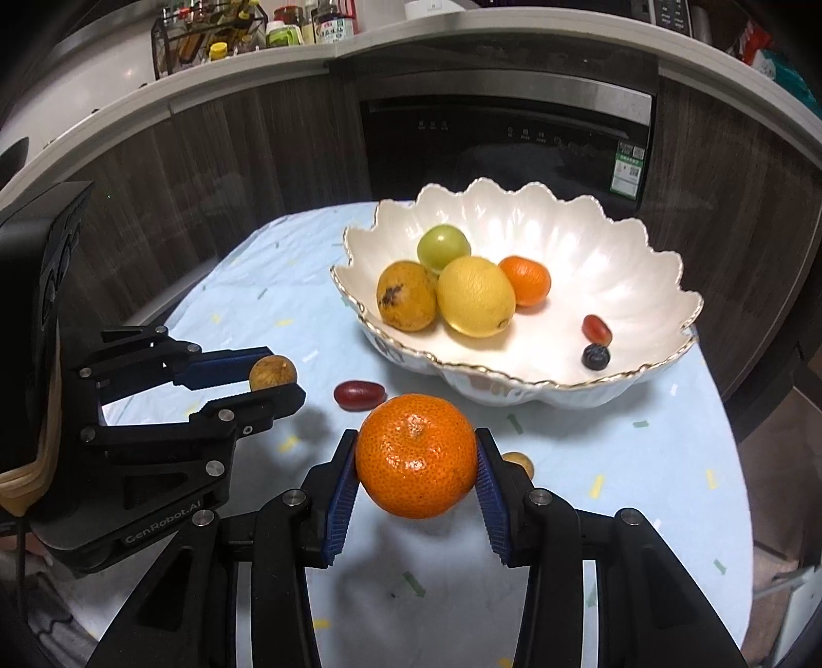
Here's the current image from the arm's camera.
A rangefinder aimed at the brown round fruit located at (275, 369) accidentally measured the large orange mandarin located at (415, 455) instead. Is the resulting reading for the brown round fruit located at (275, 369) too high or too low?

too low

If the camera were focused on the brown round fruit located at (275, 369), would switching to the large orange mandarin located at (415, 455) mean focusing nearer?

yes

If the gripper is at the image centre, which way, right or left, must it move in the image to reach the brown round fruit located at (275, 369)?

left

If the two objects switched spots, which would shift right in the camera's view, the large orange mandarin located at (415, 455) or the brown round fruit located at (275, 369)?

the brown round fruit

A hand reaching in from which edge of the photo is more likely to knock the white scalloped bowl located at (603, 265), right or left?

right

